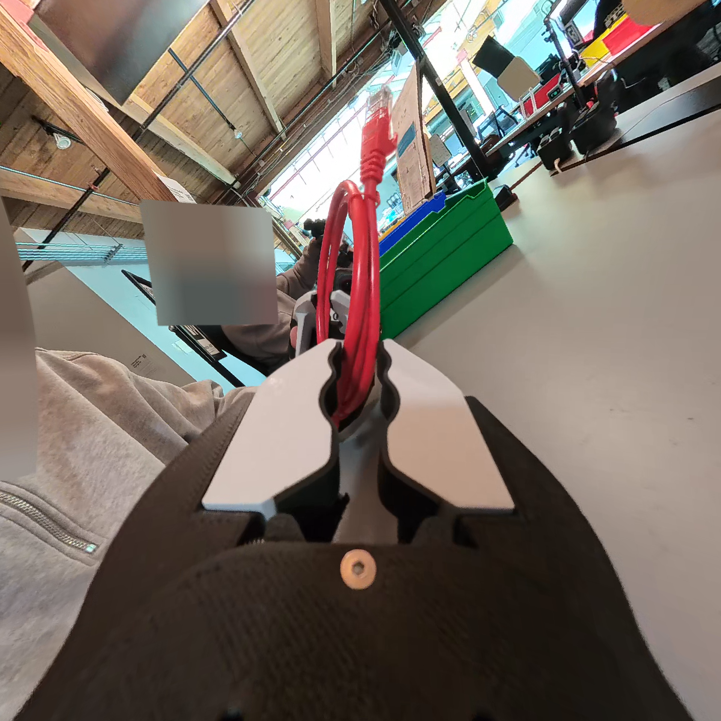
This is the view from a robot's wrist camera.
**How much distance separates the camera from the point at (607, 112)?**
51.2 cm

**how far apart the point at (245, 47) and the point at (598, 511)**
476.8 cm

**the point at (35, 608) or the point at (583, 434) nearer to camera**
the point at (583, 434)

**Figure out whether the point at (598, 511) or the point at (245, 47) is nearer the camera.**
the point at (598, 511)

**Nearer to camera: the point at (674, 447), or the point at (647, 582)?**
the point at (647, 582)

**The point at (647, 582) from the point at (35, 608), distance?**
32.5 cm

